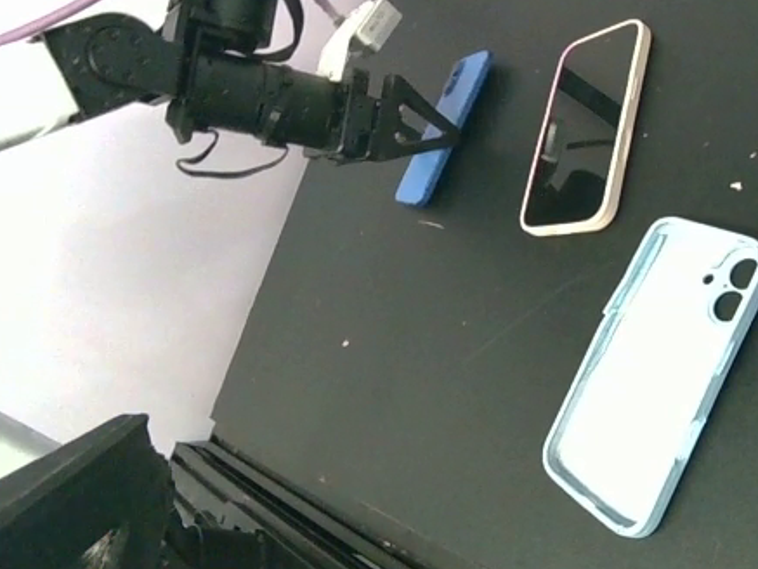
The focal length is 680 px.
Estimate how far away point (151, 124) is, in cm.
79.6
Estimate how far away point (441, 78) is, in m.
0.661
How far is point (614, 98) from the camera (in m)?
0.441
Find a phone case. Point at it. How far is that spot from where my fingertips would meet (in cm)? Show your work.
Where the fingertips would meet: at (486, 448), depth ≈ 9.6 cm
Phone case: at (659, 356), depth ≈ 34.1 cm
Forward = object depth - fingertip depth = 34.1 - 9.6 = 24.5 cm
Right of the fingertips ≈ 9.5 cm
Down from the fingertips ≈ 3.9 cm
Straight-line distance = √(forward² + right² + down²) = √(24.5² + 9.5² + 3.9²) = 26.6 cm
